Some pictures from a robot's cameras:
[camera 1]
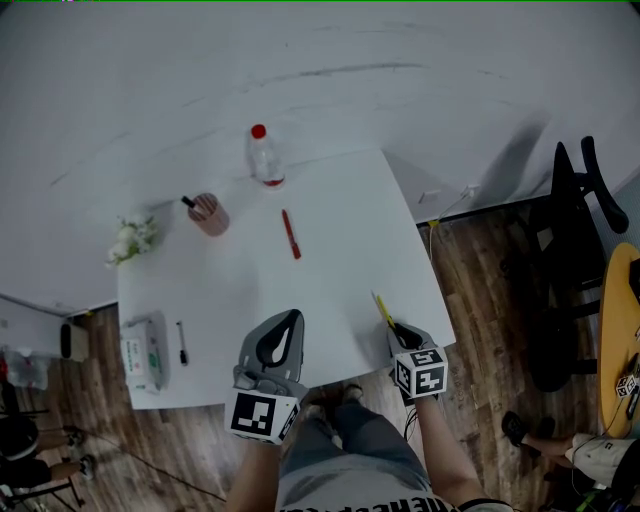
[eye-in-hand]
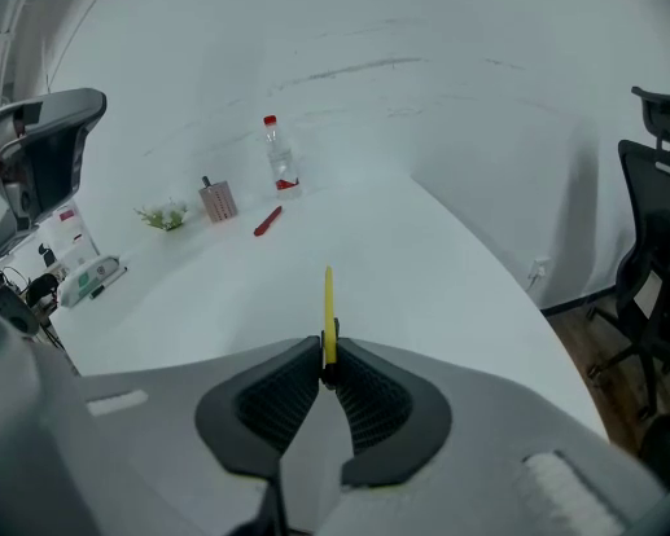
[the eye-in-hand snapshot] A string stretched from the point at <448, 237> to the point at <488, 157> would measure 42 cm.
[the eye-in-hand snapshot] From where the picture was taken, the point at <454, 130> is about 38 cm away.
